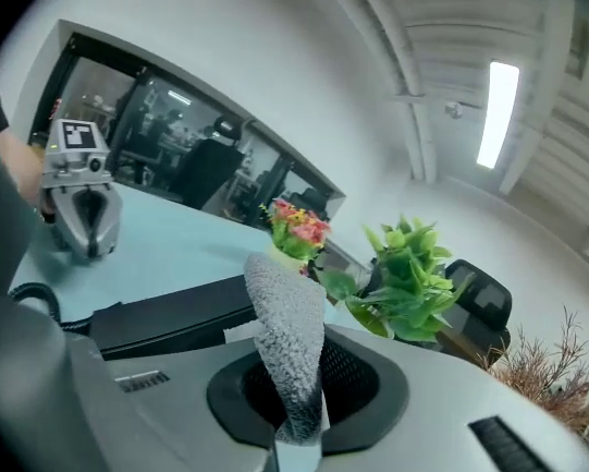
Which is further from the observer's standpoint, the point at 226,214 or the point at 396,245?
the point at 226,214

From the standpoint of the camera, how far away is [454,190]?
2022 mm

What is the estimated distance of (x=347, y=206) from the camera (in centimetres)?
279.5

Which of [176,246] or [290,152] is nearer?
[176,246]

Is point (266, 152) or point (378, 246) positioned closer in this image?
point (378, 246)

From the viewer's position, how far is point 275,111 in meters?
1.511

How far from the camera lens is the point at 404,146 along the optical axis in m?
2.644

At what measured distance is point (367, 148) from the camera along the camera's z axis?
2.370 metres

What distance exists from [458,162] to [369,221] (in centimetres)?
197.1

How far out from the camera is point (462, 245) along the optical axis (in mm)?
1822

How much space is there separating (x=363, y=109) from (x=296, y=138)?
1186 millimetres

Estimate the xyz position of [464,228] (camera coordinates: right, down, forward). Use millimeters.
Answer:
(2686, -158, 1830)

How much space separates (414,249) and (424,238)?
0.023 meters

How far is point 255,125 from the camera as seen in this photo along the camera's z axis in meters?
1.667

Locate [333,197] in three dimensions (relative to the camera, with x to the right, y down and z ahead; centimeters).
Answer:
(68.2, -68.0, 281.4)

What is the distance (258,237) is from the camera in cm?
66.0

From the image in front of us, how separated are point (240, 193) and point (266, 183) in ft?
1.200
